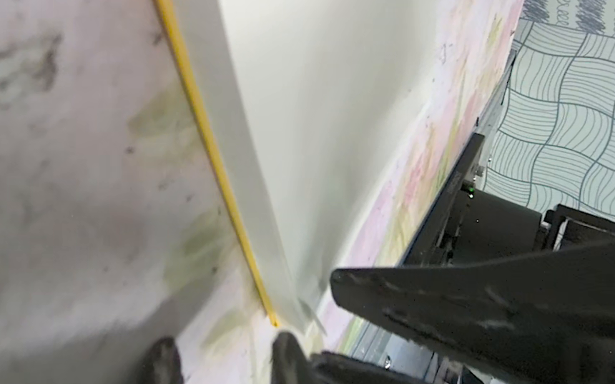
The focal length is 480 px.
> Along the viewing direction, how far away is pixel (511, 229)? Reply in plain English.
Judging by eye, pixel (511, 229) is 0.404 meters from the camera.
> Find the depth of pixel (206, 155). Reply in plain English.
Looking through the camera, pixel (206, 155) is about 0.086 meters away.
> If you stretched a string from pixel (511, 229) straight to pixel (600, 145), how long would it be? Reply in plain English.
Going straight from pixel (511, 229) to pixel (600, 145) covers 0.350 meters.
> Give the depth of pixel (185, 191) relative to the camera. Reply in plain English.
The camera depth at pixel (185, 191) is 0.084 meters.
